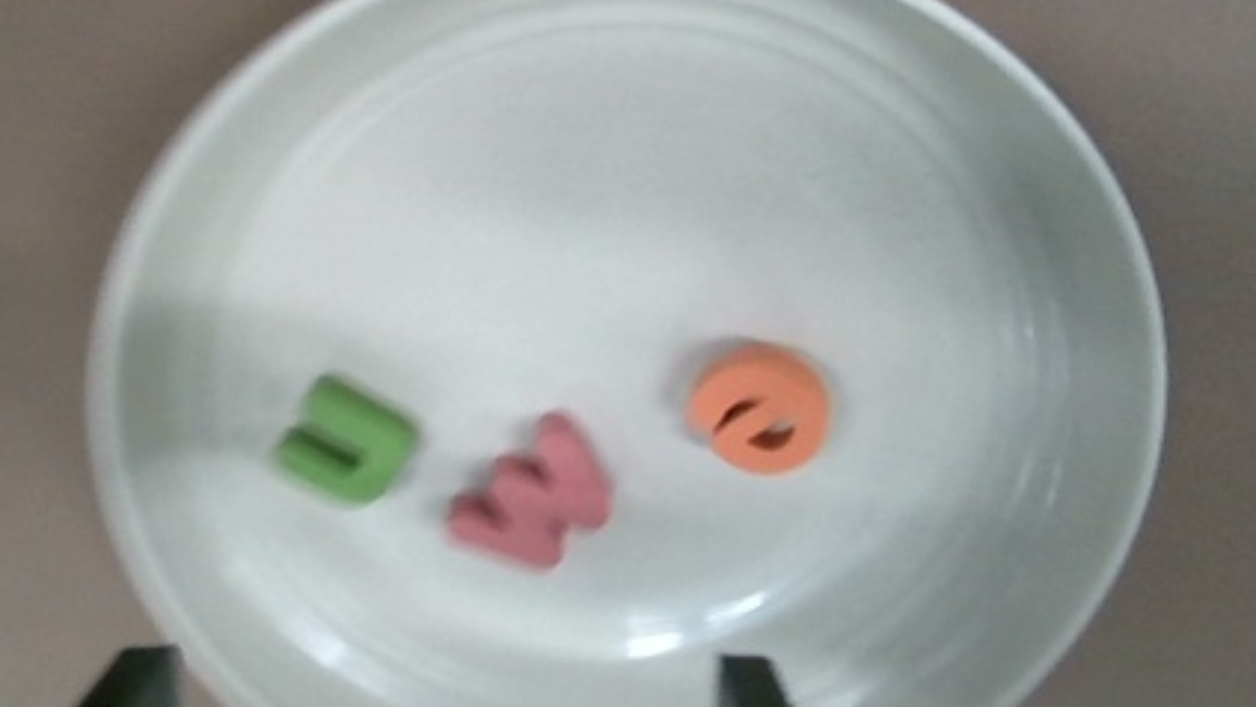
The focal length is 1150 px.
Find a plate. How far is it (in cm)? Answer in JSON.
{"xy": [705, 158], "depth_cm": 21.5}
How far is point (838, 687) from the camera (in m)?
0.256
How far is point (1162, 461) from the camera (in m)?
0.243
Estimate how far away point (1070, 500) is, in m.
0.227
